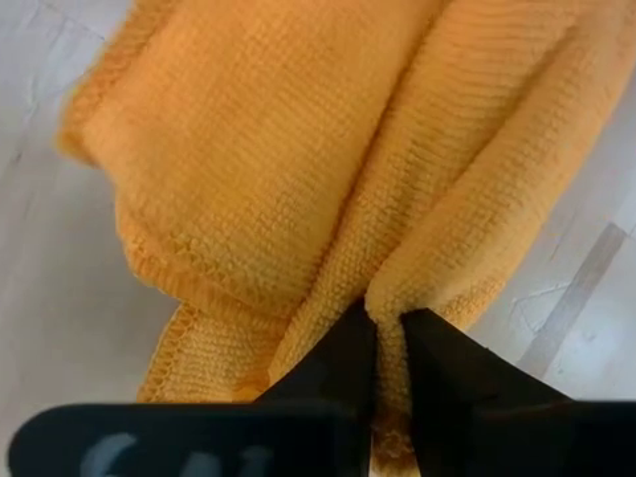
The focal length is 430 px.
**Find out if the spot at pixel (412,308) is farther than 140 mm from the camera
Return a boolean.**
false

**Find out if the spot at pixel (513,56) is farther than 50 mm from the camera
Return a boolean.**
true

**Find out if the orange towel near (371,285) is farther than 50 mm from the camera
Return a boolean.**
true

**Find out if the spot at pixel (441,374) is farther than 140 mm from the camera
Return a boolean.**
false

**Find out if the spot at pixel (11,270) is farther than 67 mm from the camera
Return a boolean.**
true

